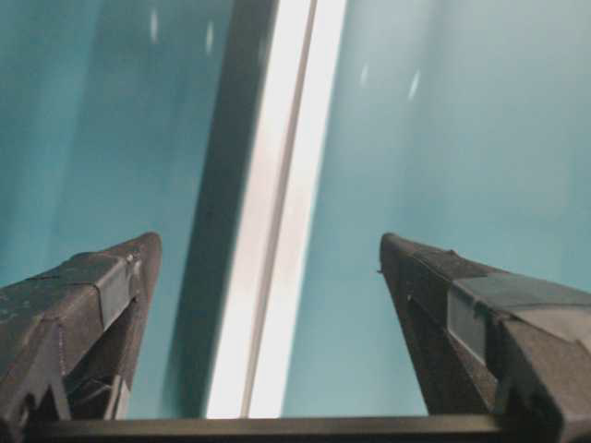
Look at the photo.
Between point (445, 401) and point (295, 80), which is at greater depth?
a: point (295, 80)
b: point (445, 401)
a
At what distance from the camera does point (589, 73) appear?
a: 34.8 centimetres
b: 17.4 centimetres
a
How far does point (154, 180) sit from point (589, 73)?
a: 41.5 centimetres
b: 26.2 centimetres
c: 16.5 centimetres
d: 65.9 centimetres
b
Could you estimate how far point (30, 114) is from the camera?
a: 29.8 centimetres
b: 54.7 centimetres
a
dist point (527, 233) to point (445, 401)?
a: 23.1 centimetres
b: 12.0 centimetres
a
Give me the depth of point (391, 377).
a: 44.7 centimetres
b: 30.8 centimetres
c: 94.1 centimetres
d: 64.8 centimetres
b
How far does the camera sit from point (527, 233)?
a: 33.1 centimetres
b: 15.2 centimetres
a
